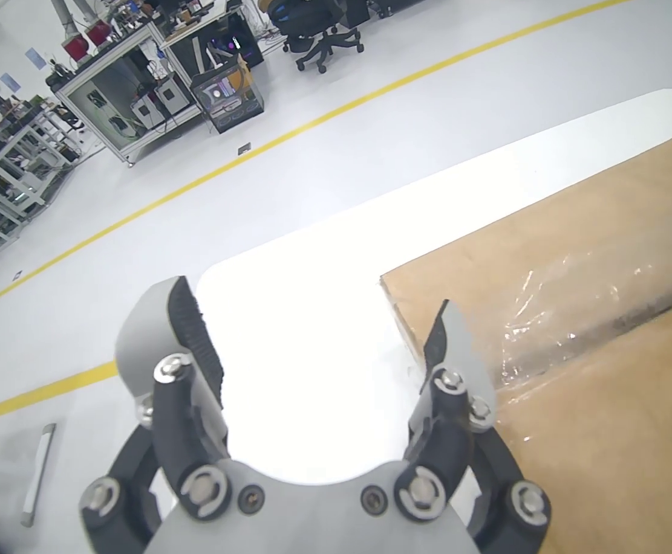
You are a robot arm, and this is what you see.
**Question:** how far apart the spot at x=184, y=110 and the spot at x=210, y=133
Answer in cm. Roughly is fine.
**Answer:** 39 cm

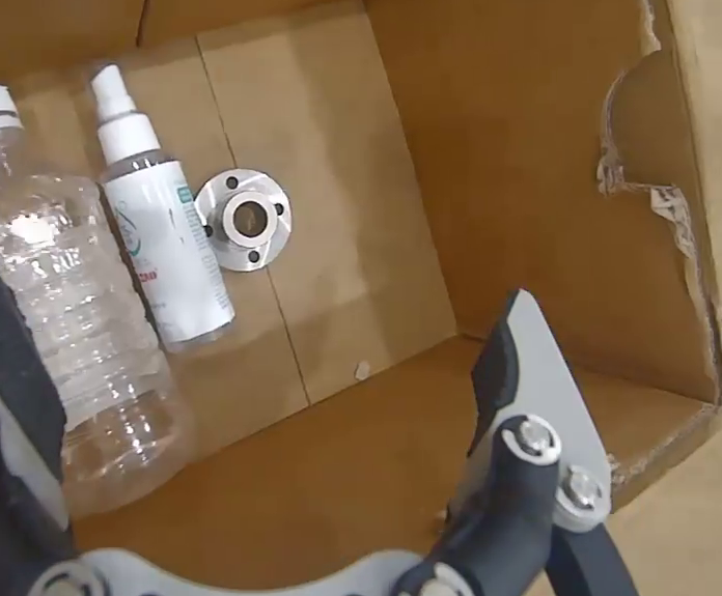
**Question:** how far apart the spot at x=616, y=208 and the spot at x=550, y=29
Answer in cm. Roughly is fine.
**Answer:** 8 cm

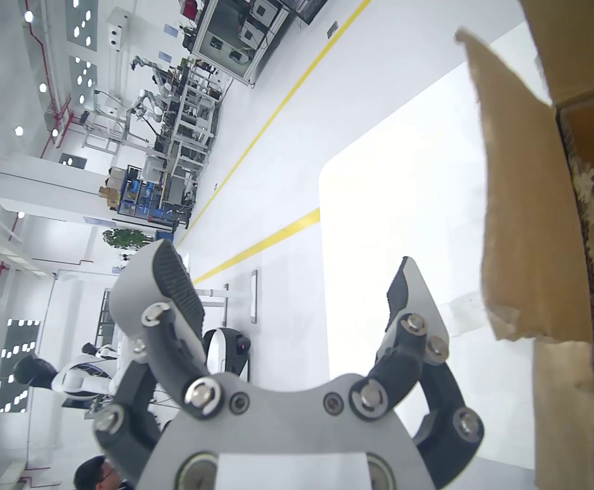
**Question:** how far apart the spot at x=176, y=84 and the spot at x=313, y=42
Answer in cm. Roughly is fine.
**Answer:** 375 cm

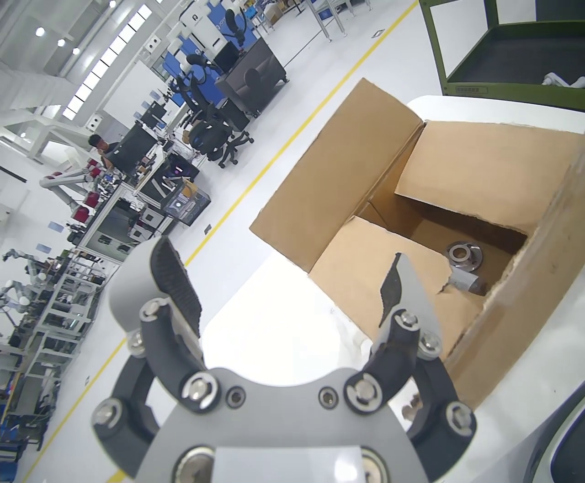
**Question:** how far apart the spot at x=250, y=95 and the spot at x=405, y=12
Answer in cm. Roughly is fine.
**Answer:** 208 cm

